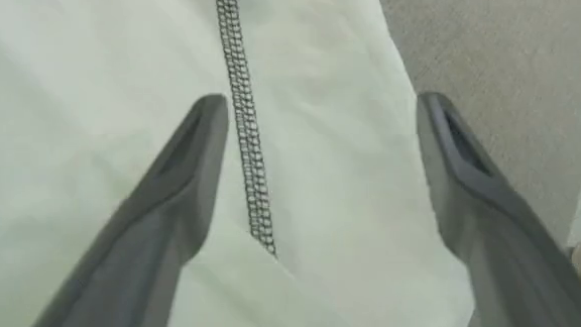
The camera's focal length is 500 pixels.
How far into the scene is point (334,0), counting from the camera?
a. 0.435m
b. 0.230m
b.

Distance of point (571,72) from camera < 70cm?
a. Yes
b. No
a.

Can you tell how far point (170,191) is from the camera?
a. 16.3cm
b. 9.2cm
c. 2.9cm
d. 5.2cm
b.

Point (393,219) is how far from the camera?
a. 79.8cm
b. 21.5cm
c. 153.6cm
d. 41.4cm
b.

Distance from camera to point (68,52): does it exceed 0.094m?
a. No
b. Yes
b.

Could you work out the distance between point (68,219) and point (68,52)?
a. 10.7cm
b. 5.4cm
b.

